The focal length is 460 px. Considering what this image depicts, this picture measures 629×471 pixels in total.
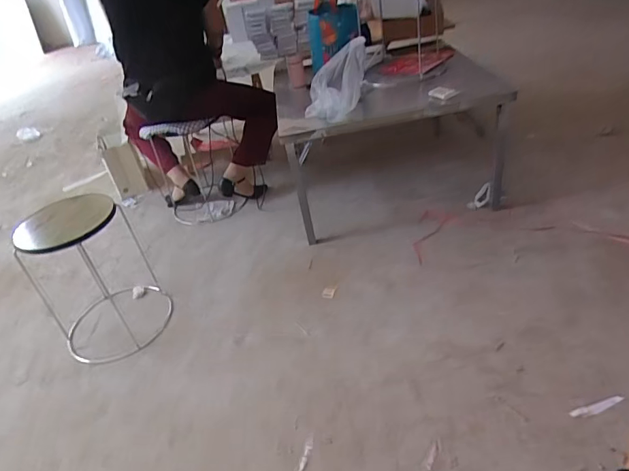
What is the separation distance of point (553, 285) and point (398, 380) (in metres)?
0.572

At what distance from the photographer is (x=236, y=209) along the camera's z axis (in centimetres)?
186.3

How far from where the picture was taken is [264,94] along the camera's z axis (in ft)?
5.929

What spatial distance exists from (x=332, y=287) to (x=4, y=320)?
3.399 ft

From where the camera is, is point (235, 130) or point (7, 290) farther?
point (235, 130)

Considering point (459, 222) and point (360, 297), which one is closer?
point (360, 297)

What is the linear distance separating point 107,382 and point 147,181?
3.337ft

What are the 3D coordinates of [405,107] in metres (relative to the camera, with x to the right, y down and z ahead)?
(0.294, -0.414, 1.499)

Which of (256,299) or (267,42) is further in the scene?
(267,42)

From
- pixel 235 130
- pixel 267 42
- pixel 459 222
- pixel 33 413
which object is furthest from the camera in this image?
pixel 235 130

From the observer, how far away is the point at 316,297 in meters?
1.407

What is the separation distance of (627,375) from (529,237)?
1.772 ft

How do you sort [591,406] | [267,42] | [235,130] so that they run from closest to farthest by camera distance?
[591,406]
[267,42]
[235,130]

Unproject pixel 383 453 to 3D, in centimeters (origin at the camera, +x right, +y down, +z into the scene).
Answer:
(15.1, 47.6, 101.0)

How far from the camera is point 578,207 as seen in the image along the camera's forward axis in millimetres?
1570

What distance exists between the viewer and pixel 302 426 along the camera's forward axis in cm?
109.7

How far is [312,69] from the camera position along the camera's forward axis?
1.915 meters

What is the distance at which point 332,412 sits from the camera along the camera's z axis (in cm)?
110.5

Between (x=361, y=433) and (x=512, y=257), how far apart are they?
752 mm

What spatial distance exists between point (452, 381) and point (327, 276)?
51.5 centimetres

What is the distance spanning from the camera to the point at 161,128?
1597 millimetres

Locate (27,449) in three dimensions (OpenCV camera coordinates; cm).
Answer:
(-71.1, 53.0, 114.6)

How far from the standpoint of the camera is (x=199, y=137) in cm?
214.4
